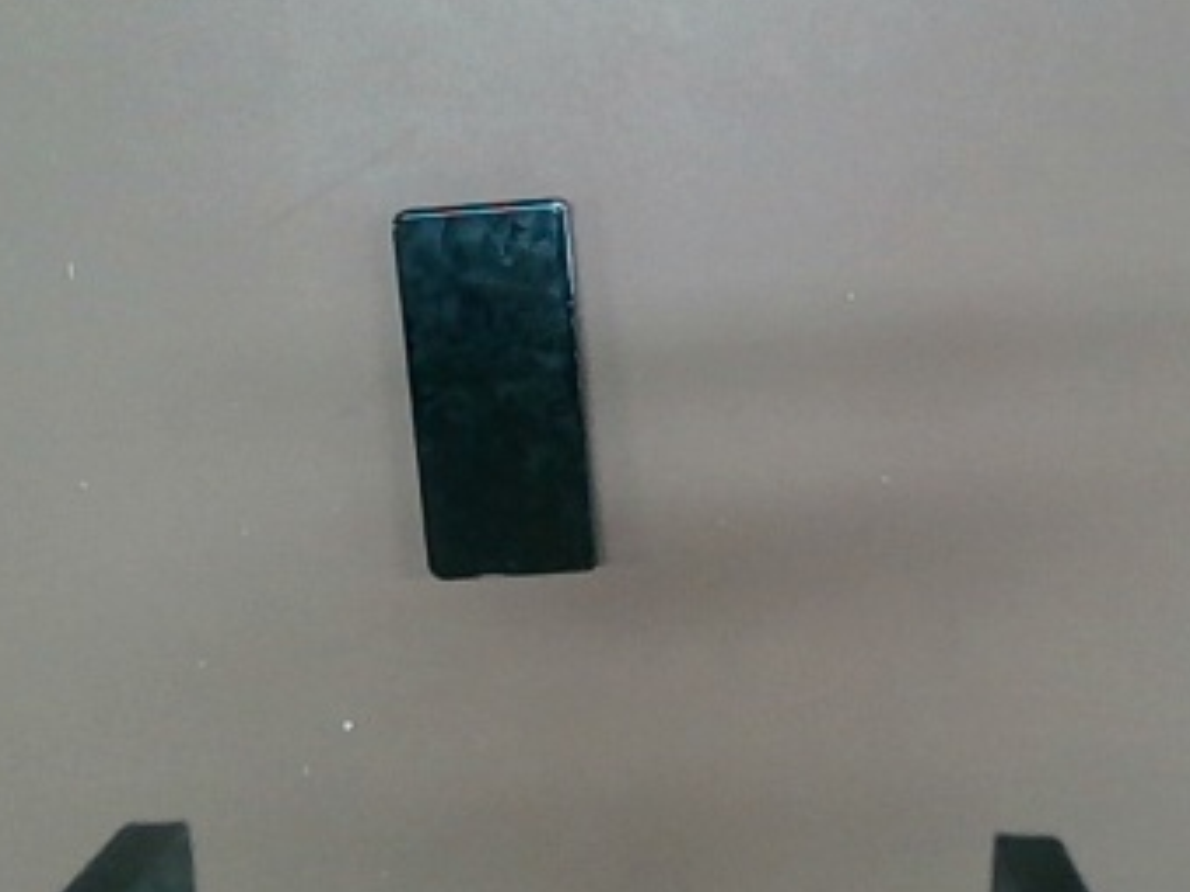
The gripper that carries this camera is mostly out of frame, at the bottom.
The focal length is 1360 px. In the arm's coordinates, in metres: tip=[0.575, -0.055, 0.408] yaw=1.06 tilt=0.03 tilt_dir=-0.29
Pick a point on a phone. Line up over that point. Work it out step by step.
Phone: at (488, 271)
Going straight down, the gripper lands at: (652, 368)
Offset right in the image ≈ -0.066 m
Offset up in the image ≈ 0.043 m
Image right, in the arm's axes = (cos(yaw), sin(yaw)) = (cos(1.06), sin(1.06)) = (0.489, 0.872)
Image up, in the arm's axes = (-sin(yaw), cos(yaw)) = (-0.872, 0.489)
Move = offset right · image right + offset up · image up = -0.066 · (0.489, 0.872) + 0.043 · (-0.872, 0.489) = (-0.070, -0.037) m
Target = tip + move = (0.575, -0.055) + (-0.070, -0.037) = (0.505, -0.092) m
Distance to move = √((-0.070)² + (-0.037)²) = 0.079 m
Lined up already (within 0.02 m)? 0.079 ≥ 0.02, so no
